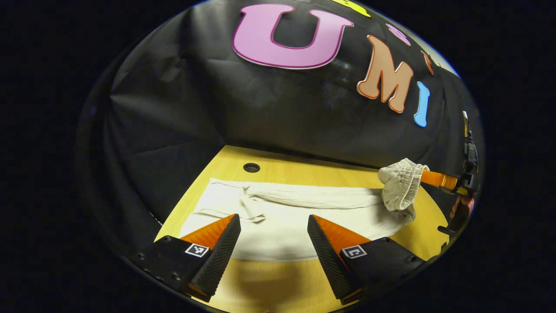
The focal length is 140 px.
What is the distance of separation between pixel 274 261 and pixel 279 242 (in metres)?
0.048

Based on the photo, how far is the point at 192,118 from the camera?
15.24 inches

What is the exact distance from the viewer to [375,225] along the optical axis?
0.272 m

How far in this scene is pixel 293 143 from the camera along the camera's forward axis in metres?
0.475

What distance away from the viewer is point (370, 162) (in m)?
0.536

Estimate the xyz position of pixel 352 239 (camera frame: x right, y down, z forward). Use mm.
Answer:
(60, 74, 82)

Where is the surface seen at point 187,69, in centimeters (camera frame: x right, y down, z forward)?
(-26.3, -29.8, 25.8)

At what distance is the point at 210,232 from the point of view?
0.095m

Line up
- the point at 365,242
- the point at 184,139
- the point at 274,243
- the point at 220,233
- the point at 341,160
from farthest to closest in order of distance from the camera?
the point at 341,160
the point at 184,139
the point at 274,243
the point at 220,233
the point at 365,242

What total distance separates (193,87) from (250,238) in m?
0.471

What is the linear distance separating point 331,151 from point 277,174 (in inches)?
8.92

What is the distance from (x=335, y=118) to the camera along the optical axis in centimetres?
39.2

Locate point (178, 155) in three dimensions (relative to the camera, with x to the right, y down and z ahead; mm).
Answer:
(-369, -14, 423)

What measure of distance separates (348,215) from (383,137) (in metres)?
0.380

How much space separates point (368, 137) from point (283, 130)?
320 mm

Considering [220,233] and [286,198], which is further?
[286,198]

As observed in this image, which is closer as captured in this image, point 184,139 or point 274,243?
point 274,243

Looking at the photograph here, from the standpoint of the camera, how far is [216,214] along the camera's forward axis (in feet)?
0.802

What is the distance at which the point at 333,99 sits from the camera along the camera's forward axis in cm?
34.6

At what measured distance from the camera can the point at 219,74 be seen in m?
0.291

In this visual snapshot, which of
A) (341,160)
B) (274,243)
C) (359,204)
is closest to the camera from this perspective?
(274,243)

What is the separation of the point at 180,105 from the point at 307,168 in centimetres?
50.6
